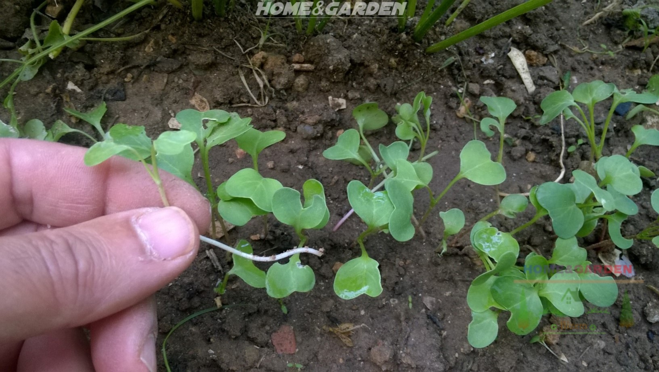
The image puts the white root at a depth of 13.1 centimeters.
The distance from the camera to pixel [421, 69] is 18.8 centimeters.
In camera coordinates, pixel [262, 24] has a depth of 18.9 centimeters.
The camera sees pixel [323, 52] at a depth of 18.0 centimeters.
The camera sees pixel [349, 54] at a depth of 18.1 centimeters.
